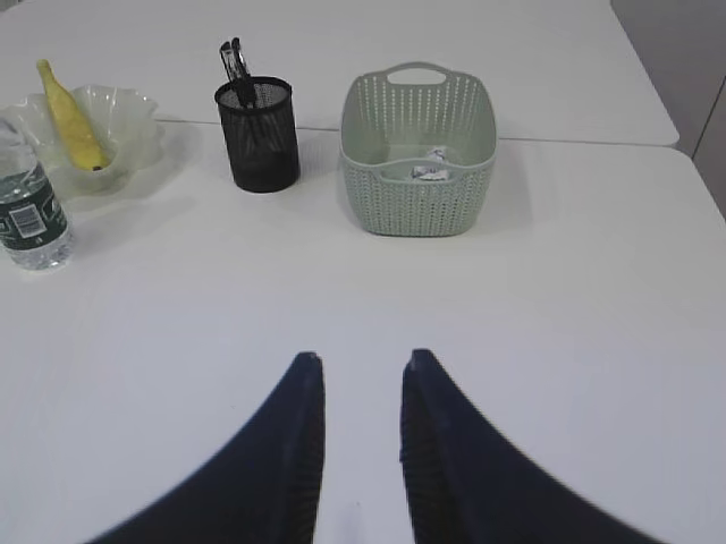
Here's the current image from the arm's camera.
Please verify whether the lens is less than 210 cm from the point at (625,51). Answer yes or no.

yes

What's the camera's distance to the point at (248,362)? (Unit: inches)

Somewhere near 18.1 in.

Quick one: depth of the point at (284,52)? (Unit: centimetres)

Approximately 95.0 cm.

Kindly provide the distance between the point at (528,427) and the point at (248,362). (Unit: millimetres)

I get 224 mm.

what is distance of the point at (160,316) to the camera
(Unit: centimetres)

Estimated at 50.1 cm.

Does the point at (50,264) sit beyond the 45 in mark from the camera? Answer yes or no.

no

